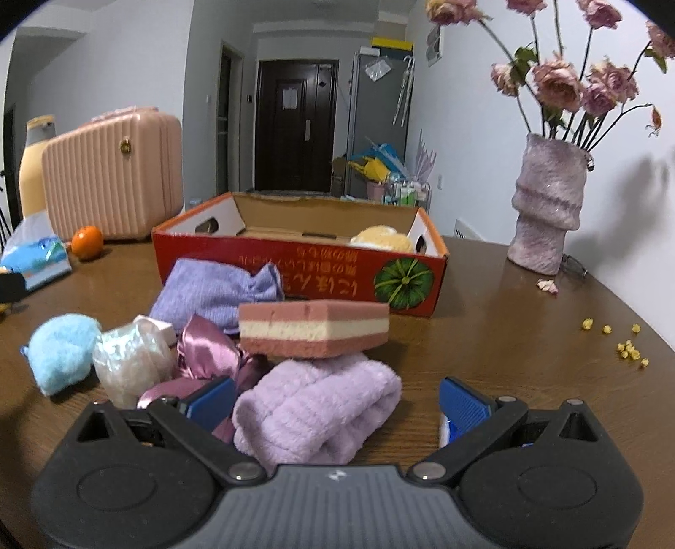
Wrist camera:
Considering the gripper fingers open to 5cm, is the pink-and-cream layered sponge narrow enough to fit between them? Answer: Yes
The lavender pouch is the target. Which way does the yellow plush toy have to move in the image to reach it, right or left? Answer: Left
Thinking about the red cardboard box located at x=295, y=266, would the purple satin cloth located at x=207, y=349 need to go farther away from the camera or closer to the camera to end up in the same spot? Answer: Farther
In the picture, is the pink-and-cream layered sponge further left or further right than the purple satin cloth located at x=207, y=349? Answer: Right
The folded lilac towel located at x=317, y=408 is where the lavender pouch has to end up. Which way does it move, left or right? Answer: Right
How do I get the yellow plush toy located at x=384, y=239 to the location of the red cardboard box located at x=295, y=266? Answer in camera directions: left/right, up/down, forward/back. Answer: Left by 9.6cm / down by 3.9cm / back by 5.0cm
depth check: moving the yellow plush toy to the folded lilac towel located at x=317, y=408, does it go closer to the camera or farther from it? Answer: Closer
